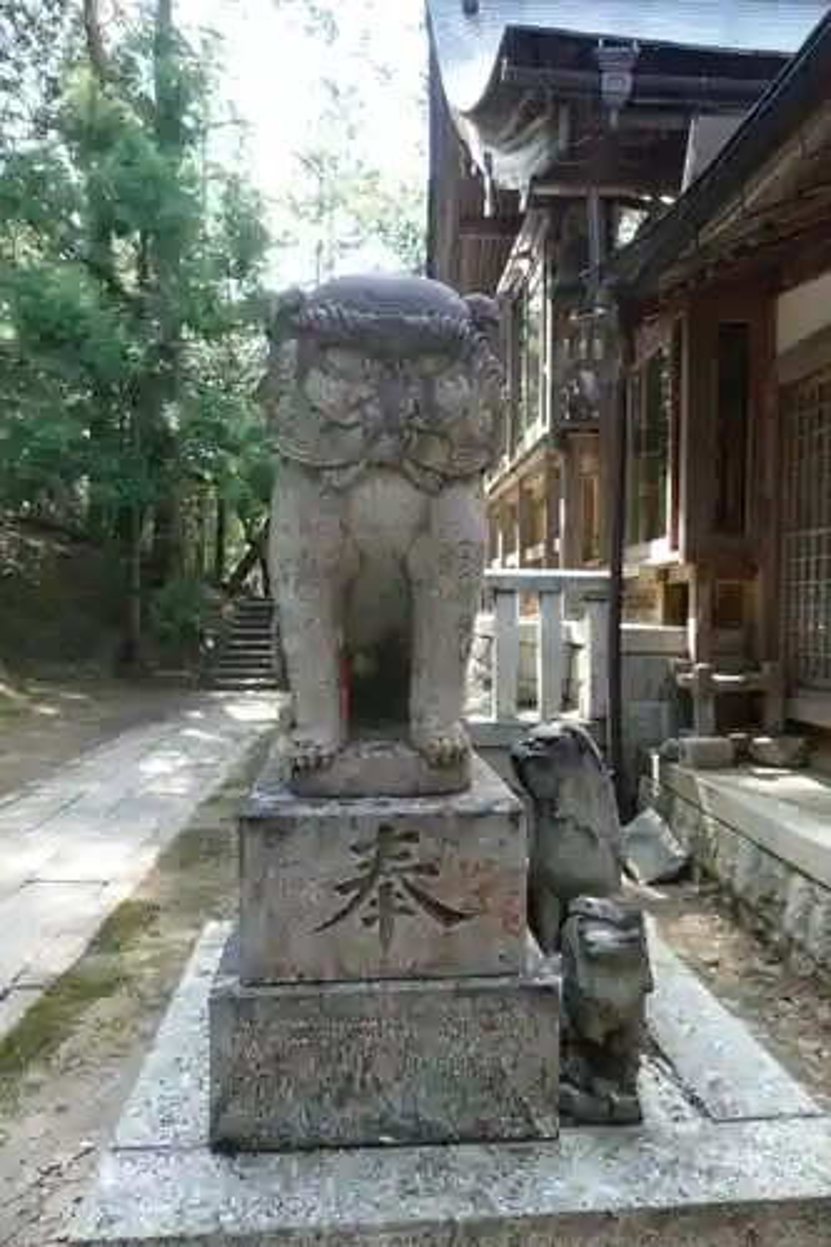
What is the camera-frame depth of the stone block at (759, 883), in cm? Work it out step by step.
Edge pixels: (741, 838), (780, 917)
Real span across the line of sight ≈ 38.5 cm
Apparent span = √((780 − 741)² + (917 − 838)²) = 88 px
Focal length ≈ 1050 px
Distance from the camera = focal length × real span / apparent span = 1050 × 38.5 / 88 = 459.4 cm
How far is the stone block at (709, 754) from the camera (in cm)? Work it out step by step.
Edge pixels: (678, 752), (735, 752)
Real span across the line of sight ≈ 32.0 cm
Apparent span = 735 − 678 = 57 px
Distance from the camera = focal length × real span / apparent span = 1050 × 32.0 / 57 = 589.5 cm
